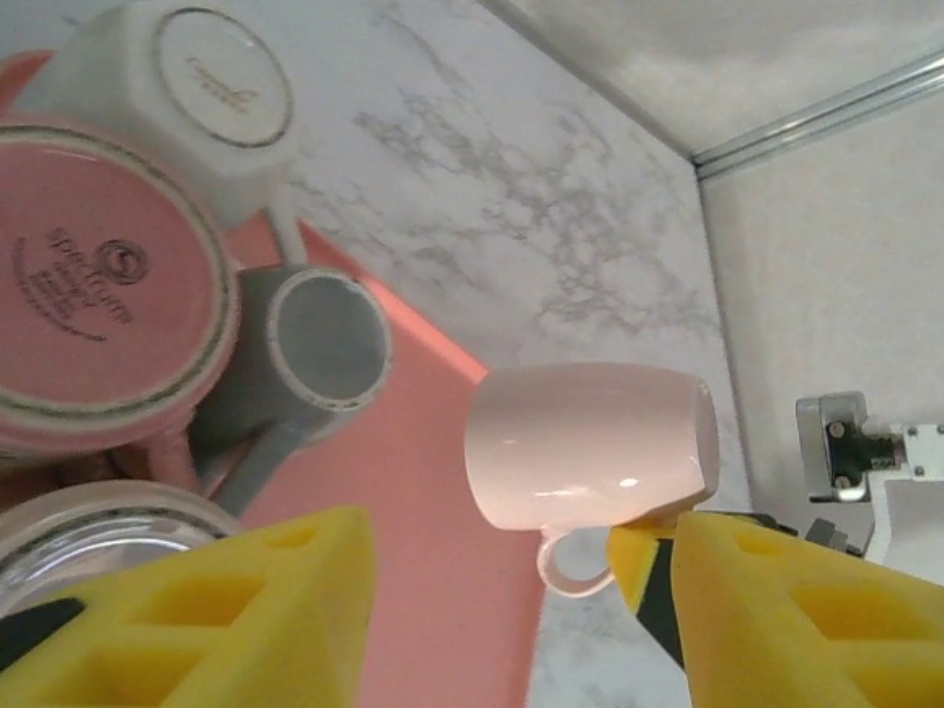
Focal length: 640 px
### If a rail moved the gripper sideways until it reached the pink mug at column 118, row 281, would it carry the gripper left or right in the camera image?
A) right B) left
B

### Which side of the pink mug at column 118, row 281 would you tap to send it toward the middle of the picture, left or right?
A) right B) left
B

